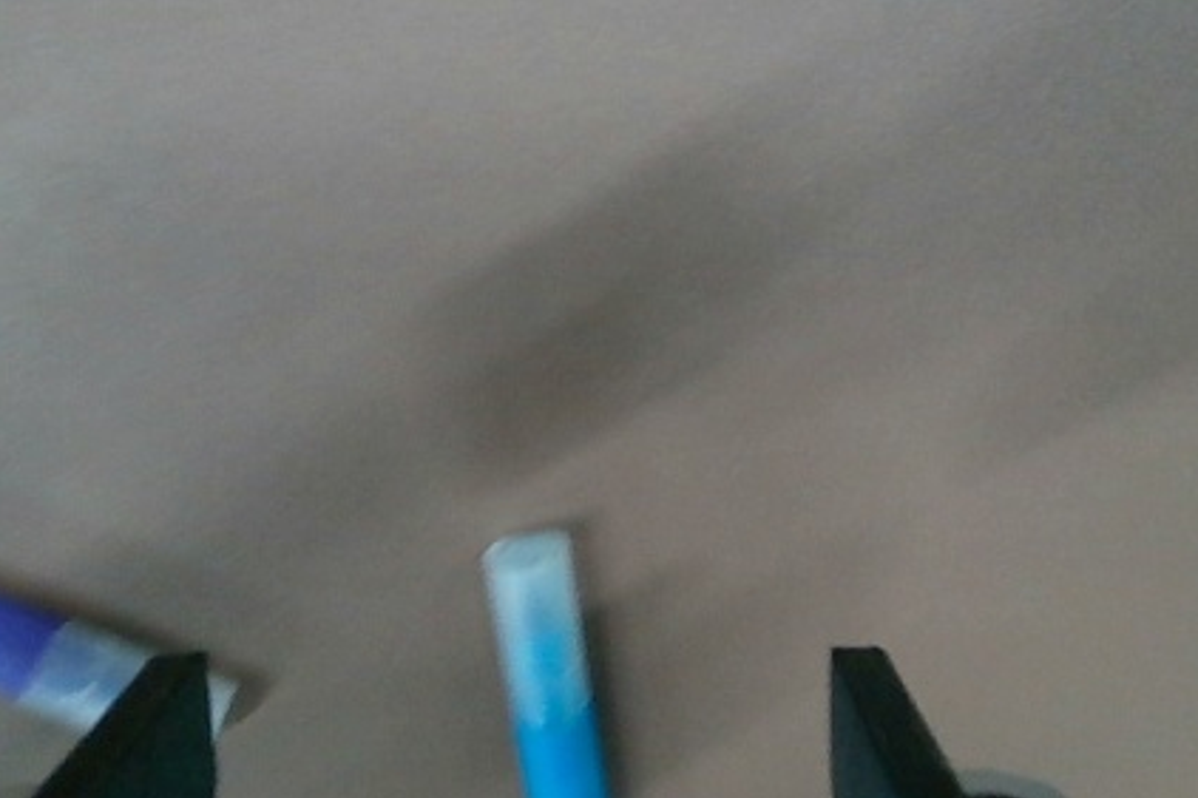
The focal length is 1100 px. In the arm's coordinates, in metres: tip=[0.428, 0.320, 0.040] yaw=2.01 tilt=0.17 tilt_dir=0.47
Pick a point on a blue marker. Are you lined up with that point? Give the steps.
Blue marker: pixel (566, 753)
Spot straight below the gripper: (533, 522)
Offset right in the image ≈ 0.006 m
Offset up in the image ≈ -0.044 m
Image right, in the arm's axes = (cos(yaw), sin(yaw)) = (cos(2.01), sin(2.01)) = (-0.425, 0.905)
Image up, in the arm's axes = (-sin(yaw), cos(yaw)) = (-0.905, -0.425)
Move = offset right × image right + offset up × image up = 0.006 × (-0.425, 0.905) + (-0.044) × (-0.905, -0.425) = (0.037, 0.024) m
Target = tip + move = (0.428, 0.320) + (0.037, 0.024) = (0.465, 0.344) m
Distance to move = √(0.037² + 0.024²) = 0.044 m
Lined up (within 0.02 m)? 0.044 ≥ 0.02, so no
